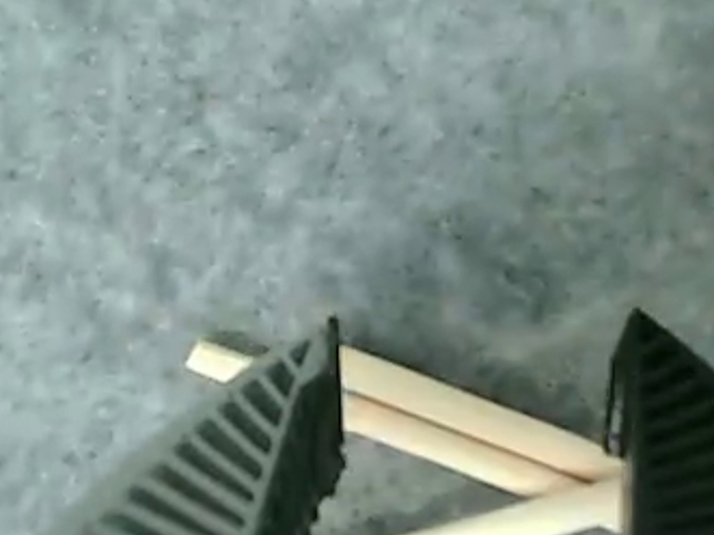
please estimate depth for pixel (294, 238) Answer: That's 13.7 cm.
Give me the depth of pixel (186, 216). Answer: Roughly 13.5 cm.
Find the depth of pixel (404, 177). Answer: Somewhere near 13.4 cm.
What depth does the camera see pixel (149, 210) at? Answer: Estimated at 13.5 cm.
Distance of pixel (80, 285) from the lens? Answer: About 13.8 cm.
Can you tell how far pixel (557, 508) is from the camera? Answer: Estimated at 14.7 cm.
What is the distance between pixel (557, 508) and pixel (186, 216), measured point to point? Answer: About 7.0 cm, straight-line.
